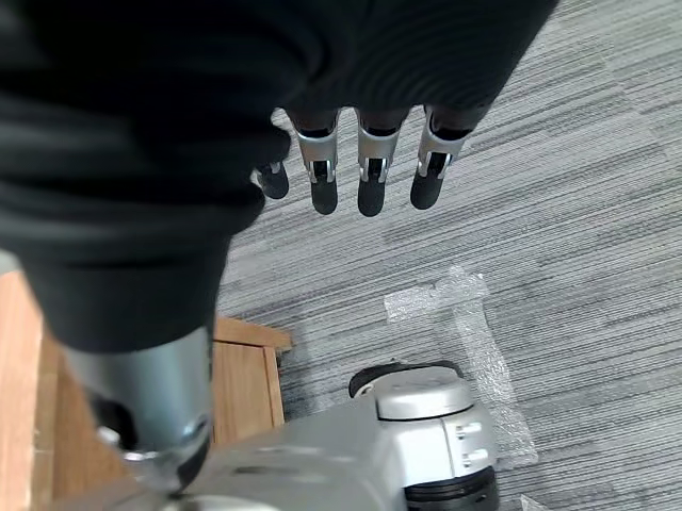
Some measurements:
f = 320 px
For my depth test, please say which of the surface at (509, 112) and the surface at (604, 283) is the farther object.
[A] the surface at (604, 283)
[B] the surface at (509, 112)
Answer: B
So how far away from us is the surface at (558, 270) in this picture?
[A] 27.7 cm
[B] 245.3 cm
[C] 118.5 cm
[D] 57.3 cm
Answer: D
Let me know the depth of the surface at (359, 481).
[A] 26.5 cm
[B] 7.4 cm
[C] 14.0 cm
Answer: C
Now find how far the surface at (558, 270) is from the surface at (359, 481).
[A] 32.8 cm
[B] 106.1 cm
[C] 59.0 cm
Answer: C
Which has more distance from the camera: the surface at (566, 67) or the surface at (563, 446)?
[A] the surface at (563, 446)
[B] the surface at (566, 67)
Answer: B
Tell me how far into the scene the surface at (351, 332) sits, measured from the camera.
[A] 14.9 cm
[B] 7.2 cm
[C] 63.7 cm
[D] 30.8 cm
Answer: C
